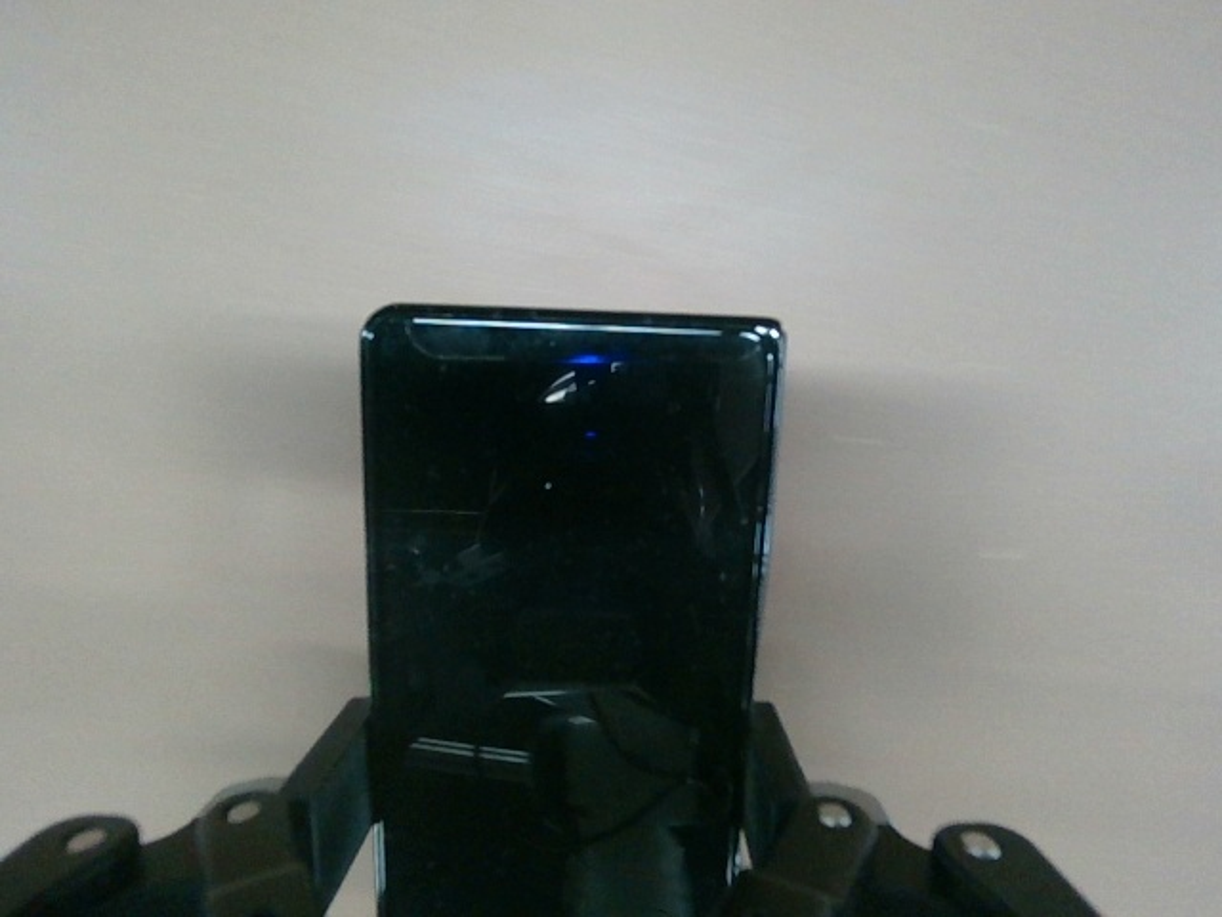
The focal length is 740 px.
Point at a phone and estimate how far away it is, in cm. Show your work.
Pixel: (569, 463)
Edge pixels: (371, 611), (757, 611)
Apparent size = 757 - 371 = 386 px
Actual size: about 6.9 cm
Depth = focal length * actual size / apparent size = 740 * 6.9 / 386 = 13.2 cm
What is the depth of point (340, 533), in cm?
18.2
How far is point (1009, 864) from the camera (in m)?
0.097
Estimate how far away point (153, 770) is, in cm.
19.5
